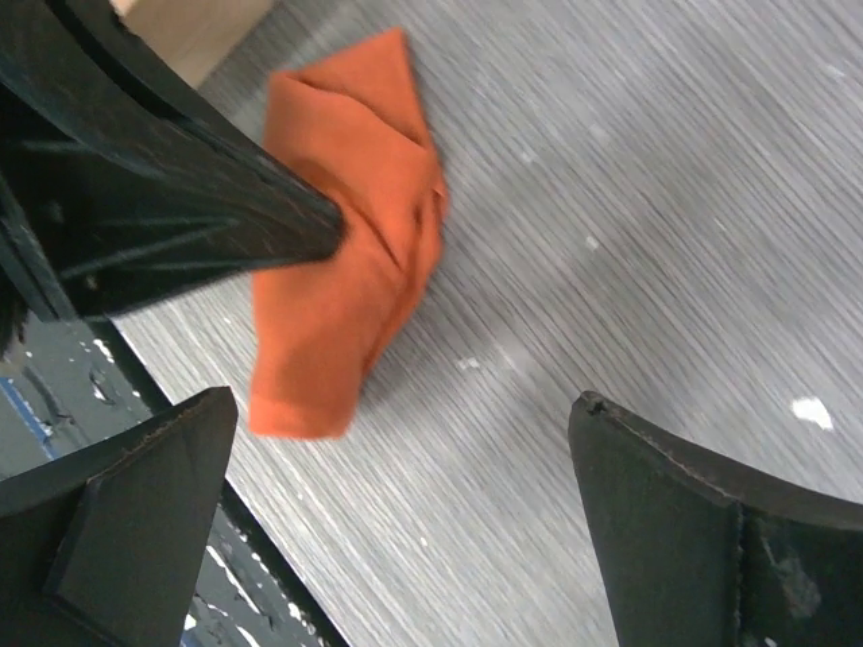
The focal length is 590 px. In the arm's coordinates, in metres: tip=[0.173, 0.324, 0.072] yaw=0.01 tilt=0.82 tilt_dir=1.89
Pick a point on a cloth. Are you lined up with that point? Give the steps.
Cloth: at (345, 124)
Where the gripper would land if lowered vertically: (450, 364)
Offset right in the image: about -0.029 m
Offset up in the image: about 0.079 m
Image right, in the arm's axes = (cos(yaw), sin(yaw)) = (cos(0.01), sin(0.01)) = (1.000, 0.010)
Image up, in the arm's axes = (-sin(yaw), cos(yaw)) = (-0.010, 1.000)
Move = offset right * image right + offset up * image up = -0.029 * (1.000, 0.010) + 0.079 * (-0.010, 1.000) = (-0.030, 0.079) m
Goal = tip + move = (0.173, 0.324) + (-0.030, 0.079) = (0.143, 0.403) m
Length of the move = sqrt((-0.030)^2 + 0.079^2) = 0.085 m
Lined up (within 0.02 m)? 0.085 >= 0.02, so no
